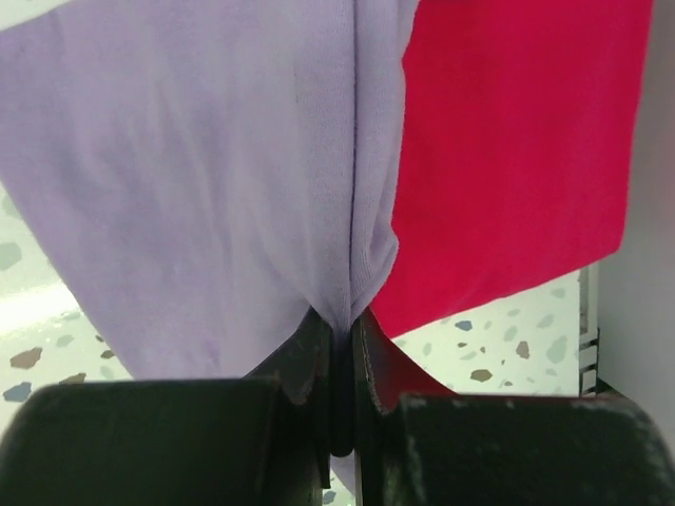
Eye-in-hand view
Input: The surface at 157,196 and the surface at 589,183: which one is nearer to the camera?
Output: The surface at 157,196.
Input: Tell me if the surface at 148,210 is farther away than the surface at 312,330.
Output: Yes.
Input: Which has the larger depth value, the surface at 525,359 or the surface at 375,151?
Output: The surface at 525,359.
